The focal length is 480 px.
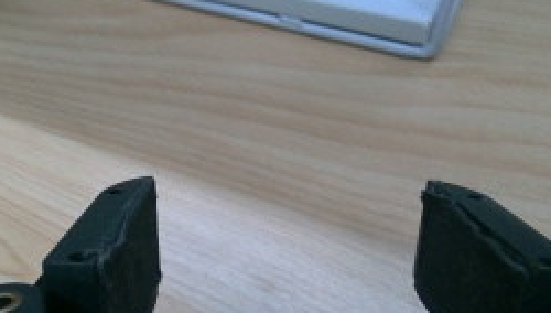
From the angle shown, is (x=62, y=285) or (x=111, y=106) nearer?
(x=62, y=285)

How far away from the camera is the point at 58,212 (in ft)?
0.482

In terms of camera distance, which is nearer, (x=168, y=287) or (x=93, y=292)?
(x=93, y=292)

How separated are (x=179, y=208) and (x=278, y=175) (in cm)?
3.4

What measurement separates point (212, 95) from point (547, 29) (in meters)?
0.141

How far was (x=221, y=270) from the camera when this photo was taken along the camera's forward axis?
0.435ft

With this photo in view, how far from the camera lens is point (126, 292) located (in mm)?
77

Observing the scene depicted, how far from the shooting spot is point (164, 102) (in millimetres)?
181

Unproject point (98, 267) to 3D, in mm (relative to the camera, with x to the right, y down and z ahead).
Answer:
(-26, 16, 67)

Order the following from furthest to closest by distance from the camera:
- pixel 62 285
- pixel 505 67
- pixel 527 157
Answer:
pixel 505 67 → pixel 527 157 → pixel 62 285

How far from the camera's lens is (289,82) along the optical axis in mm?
187

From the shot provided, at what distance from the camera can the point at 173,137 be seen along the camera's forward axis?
0.168 meters

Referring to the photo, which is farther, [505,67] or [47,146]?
[505,67]

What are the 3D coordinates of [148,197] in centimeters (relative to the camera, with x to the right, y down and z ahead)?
(-2.6, 0.8, 9.5)

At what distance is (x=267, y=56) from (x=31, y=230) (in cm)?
11.1

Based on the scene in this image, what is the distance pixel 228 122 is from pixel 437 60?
87 mm

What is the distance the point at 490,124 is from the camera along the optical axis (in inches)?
6.72

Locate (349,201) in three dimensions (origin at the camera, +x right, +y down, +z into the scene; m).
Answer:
(0.022, 0.014, 0.148)

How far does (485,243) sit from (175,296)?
0.269 feet

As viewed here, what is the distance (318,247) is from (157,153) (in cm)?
6.5

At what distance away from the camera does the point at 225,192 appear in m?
0.152

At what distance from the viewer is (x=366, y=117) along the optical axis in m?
0.173

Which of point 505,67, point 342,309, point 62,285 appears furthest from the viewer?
point 505,67
